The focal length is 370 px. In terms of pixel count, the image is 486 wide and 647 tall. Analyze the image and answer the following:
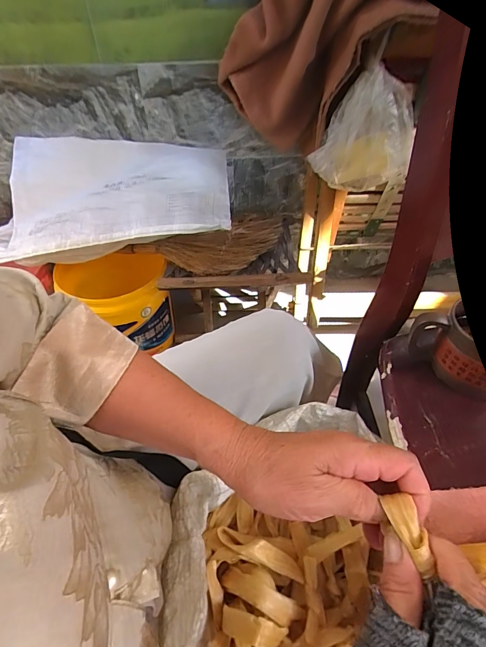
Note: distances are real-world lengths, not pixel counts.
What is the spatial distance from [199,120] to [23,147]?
0.407m

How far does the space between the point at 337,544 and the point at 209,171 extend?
0.713 metres

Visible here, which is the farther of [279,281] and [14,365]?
[279,281]

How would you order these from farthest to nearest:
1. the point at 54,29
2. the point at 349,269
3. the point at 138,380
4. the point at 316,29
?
the point at 349,269 > the point at 54,29 > the point at 316,29 > the point at 138,380

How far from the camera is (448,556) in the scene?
7.97 inches

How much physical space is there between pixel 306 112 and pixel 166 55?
37.2cm

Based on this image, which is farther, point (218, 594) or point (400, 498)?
point (218, 594)

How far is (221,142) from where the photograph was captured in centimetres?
91.7

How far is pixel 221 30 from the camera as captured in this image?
0.810 m

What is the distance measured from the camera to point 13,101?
0.830 meters

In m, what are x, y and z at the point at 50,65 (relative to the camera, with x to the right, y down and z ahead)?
(-0.403, -0.541, 0.777)

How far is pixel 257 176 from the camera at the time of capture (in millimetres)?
969

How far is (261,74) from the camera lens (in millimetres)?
669

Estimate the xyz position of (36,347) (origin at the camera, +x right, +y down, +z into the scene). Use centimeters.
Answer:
(-14.5, 1.7, 26.1)

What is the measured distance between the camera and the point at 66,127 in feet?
2.844

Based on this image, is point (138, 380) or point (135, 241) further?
point (135, 241)

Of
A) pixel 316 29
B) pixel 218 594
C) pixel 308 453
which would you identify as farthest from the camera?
pixel 316 29

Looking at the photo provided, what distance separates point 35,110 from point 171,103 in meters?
0.311

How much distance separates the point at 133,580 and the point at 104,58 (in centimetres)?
97.0

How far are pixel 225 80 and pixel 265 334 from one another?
54.4cm

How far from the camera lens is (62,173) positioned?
0.851 meters

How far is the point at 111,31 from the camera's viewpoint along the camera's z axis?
73.8 centimetres

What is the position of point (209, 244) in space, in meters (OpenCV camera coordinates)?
(-0.074, -0.177, 0.827)
